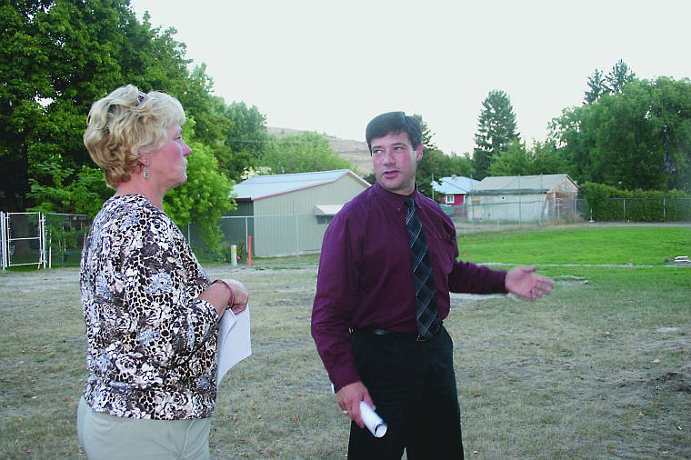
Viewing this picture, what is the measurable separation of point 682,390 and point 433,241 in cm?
424

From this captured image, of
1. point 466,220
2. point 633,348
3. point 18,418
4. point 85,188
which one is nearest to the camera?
point 18,418

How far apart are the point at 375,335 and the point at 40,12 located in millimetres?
27672

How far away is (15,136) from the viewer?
26531mm

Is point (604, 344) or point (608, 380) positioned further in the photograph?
point (604, 344)

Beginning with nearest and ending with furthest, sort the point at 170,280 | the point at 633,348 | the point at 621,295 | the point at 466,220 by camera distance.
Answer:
the point at 170,280 < the point at 633,348 < the point at 621,295 < the point at 466,220

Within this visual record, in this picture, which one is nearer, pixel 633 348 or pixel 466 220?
pixel 633 348

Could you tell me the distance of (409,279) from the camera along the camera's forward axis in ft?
9.64

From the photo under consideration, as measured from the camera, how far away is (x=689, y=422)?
16.8ft

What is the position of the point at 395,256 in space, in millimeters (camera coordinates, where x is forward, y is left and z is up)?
(2926, -238, -129)

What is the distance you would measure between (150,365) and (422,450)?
5.32ft

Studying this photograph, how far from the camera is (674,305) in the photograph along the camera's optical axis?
10.5m

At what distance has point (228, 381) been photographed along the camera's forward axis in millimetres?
6684

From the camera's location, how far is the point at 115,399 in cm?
202

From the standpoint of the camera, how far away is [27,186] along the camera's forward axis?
94.6 ft

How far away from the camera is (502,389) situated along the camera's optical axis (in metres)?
6.17

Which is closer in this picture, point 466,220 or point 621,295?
point 621,295

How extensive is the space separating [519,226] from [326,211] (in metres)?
16.0

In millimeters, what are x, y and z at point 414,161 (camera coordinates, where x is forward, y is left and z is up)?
(3205, -361, 361)

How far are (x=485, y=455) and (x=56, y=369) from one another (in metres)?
5.21

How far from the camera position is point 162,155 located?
87.5 inches

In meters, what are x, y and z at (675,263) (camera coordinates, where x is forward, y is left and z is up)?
(18.25, -9.89, -0.99)

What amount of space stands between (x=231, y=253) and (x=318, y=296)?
2308cm
